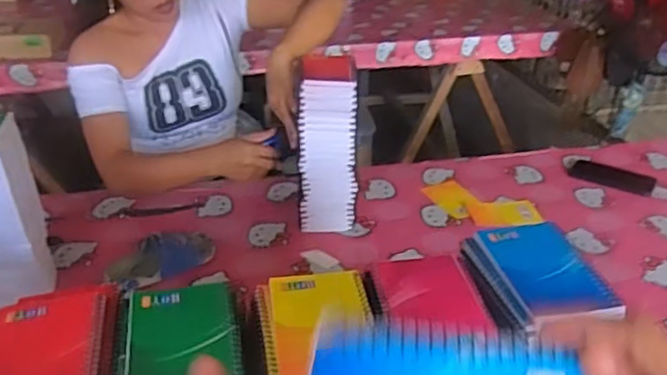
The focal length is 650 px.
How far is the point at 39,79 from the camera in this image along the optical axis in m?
2.224

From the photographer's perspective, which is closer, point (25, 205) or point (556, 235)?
point (556, 235)

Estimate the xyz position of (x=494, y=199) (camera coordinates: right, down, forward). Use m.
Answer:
(0.317, 0.024, 1.262)

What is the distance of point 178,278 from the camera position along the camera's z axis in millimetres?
1042

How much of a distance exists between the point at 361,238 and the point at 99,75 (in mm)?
612

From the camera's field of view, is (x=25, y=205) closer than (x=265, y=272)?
Yes

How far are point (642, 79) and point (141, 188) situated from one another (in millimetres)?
1779

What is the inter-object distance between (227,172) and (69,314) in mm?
642

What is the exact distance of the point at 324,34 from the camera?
1.196m

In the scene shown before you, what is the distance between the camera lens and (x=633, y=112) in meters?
2.317

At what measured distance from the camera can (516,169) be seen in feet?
4.530

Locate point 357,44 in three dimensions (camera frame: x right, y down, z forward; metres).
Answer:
(0.090, -0.535, 2.431)

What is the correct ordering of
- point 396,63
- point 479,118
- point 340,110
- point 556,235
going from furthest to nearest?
point 479,118 → point 396,63 → point 340,110 → point 556,235

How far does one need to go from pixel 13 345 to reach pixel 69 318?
43mm

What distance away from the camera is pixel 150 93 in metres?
1.331

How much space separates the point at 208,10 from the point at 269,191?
41.0 centimetres

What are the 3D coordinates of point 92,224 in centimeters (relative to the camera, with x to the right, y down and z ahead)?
(-43.6, 6.8, 119.7)

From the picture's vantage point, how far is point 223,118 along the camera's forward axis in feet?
4.651

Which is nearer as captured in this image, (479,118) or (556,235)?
(556,235)

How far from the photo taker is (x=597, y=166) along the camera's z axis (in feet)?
4.641

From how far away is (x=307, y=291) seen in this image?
1.836ft

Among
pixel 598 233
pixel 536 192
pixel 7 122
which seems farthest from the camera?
pixel 536 192

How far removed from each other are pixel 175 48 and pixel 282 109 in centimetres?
35.8
